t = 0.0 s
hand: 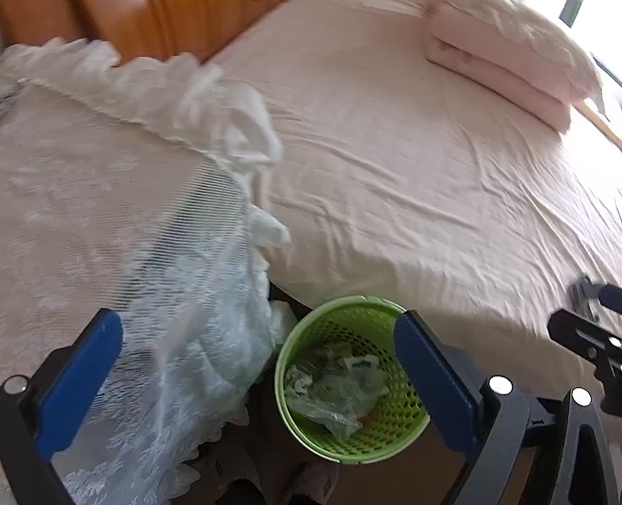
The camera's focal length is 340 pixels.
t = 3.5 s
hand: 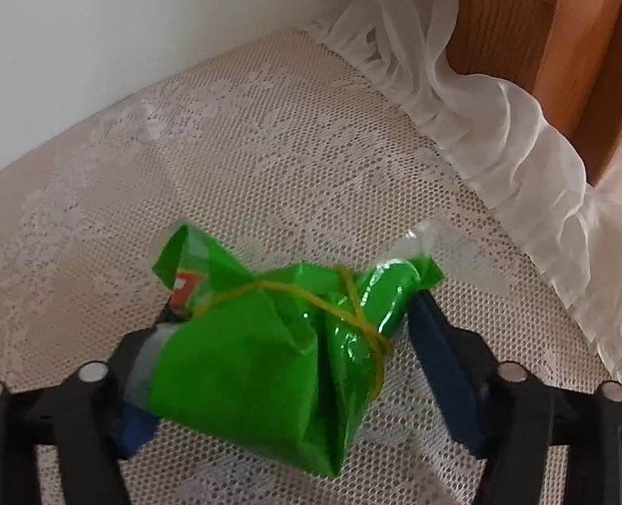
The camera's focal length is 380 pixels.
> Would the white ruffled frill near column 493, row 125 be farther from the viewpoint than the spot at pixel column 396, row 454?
Yes
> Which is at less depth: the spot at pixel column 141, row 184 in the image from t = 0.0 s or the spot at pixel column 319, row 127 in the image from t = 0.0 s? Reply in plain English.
The spot at pixel column 141, row 184 in the image from t = 0.0 s, it seems.
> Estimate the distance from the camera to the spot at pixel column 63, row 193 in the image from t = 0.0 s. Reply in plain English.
Estimated at 229 mm.
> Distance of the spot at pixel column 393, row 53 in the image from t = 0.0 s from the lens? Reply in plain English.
The camera is 970 mm from the spot at pixel column 393, row 53 in the image from t = 0.0 s.
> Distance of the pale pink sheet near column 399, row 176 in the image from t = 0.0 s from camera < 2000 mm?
Yes
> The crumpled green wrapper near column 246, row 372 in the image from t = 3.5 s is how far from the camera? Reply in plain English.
Close to 78 mm.
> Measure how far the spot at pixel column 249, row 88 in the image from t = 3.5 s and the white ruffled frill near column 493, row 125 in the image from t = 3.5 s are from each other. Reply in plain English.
It's about 111 mm.
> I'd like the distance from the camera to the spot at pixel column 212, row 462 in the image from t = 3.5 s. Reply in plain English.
Depth: 100 mm.
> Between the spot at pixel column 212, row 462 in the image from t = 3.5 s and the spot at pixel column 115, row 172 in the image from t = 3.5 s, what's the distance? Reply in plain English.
Roughly 116 mm.
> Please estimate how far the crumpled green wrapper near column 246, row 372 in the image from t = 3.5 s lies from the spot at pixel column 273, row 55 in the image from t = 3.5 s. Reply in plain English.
Somewhere around 156 mm.
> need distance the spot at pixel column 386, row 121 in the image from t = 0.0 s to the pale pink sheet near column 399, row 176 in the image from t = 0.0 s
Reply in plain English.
The distance is about 180 mm.
